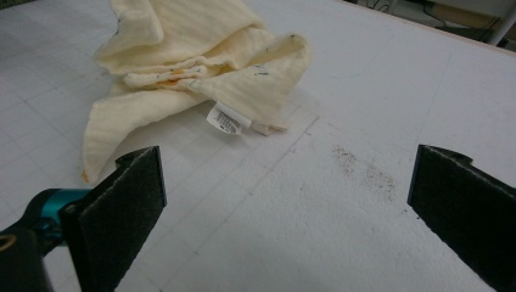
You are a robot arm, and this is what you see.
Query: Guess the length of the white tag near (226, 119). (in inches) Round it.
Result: 1 inch
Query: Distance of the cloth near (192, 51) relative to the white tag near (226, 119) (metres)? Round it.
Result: 0.07 metres
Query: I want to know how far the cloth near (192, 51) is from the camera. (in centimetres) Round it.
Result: 21 centimetres
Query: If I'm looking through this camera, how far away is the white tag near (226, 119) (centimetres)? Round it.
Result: 19 centimetres
